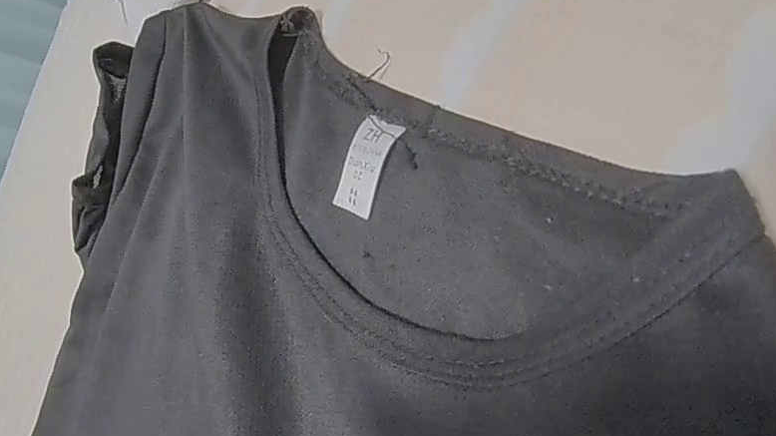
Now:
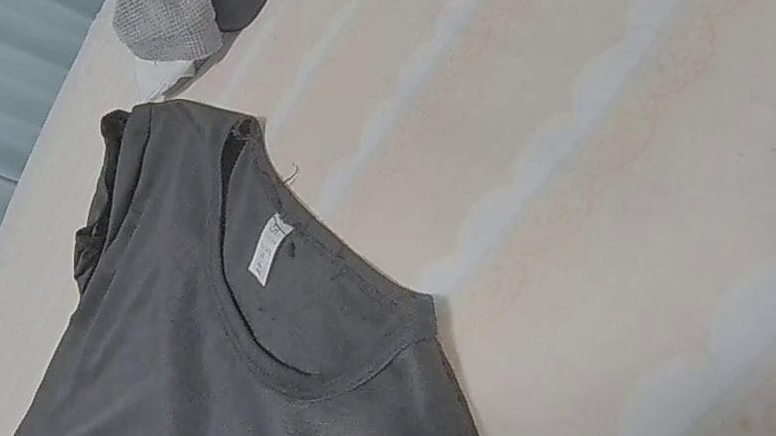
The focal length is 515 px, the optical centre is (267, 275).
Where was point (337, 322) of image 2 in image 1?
[530, 246]
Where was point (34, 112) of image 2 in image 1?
[13, 115]
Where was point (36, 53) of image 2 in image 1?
[10, 51]
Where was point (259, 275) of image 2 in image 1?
[356, 206]
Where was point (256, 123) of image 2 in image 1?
[311, 14]
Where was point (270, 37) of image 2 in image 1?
out of view
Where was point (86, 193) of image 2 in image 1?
[77, 174]
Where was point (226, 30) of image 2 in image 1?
out of view
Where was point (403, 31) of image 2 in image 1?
out of view
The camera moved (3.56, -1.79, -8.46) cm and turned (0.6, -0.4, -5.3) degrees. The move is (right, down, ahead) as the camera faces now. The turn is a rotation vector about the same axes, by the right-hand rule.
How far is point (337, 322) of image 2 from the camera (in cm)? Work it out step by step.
Same point in image 1: (530, 246)
Lens distortion: too large to triangulate
Depth ≈ 19.6 cm
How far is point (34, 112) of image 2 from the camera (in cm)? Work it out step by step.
Same point in image 1: (13, 115)
Lens distortion: too large to triangulate
Depth ≈ 149.4 cm
